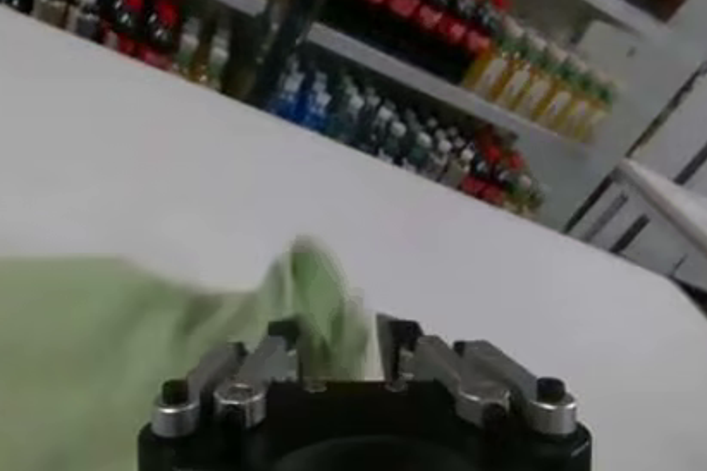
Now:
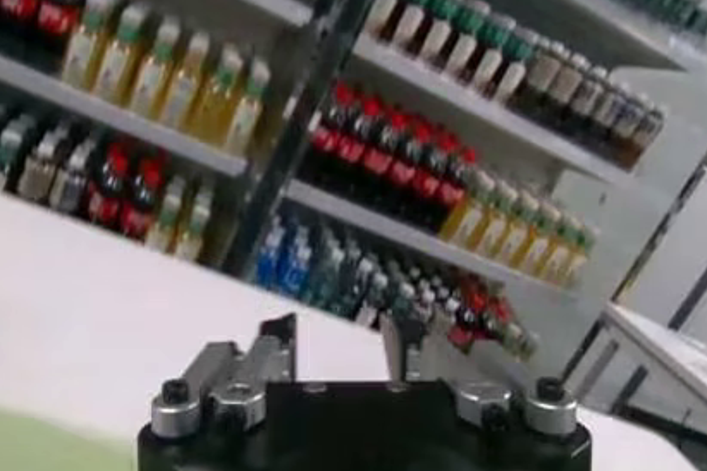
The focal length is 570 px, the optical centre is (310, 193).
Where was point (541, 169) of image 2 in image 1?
[569, 18]
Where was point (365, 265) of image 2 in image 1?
[383, 113]
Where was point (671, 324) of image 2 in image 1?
[679, 178]
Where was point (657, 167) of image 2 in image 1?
[695, 21]
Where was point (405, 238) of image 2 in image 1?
[425, 86]
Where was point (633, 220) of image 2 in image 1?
[661, 76]
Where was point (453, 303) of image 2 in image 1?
[468, 153]
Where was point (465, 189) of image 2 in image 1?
[491, 38]
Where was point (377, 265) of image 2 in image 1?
[395, 114]
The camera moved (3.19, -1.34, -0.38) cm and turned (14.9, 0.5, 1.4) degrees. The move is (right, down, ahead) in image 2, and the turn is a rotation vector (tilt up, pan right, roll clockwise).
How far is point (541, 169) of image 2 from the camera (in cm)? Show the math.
Same point in image 1: (569, 18)
Lens distortion: small
Corrected for the turn = (569, 18) rotated by (-14.9, -0.5, -1.4) degrees = (549, 166)
Parallax in x = 549 − 541 = 8 px, too small to triangulate
Estimated depth ≈ 181.3 cm
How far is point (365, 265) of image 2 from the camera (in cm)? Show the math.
Same point in image 1: (383, 113)
Lens distortion: small
Corrected for the turn = (383, 113) rotated by (-14.9, -0.5, -1.4) degrees = (378, 260)
Parallax in x = 378 − 365 = 13 px
Pixels from centre = 378 − 310 = 68 px
Depth = (focal length × move right − pixels from centre × move ahead) / parallax = (570 × 3.19 − 68 × (-0.38)) / 13 = (1818.3 − (-25.84)) / 13 = 1844.14 / 13 = 141.9 cm
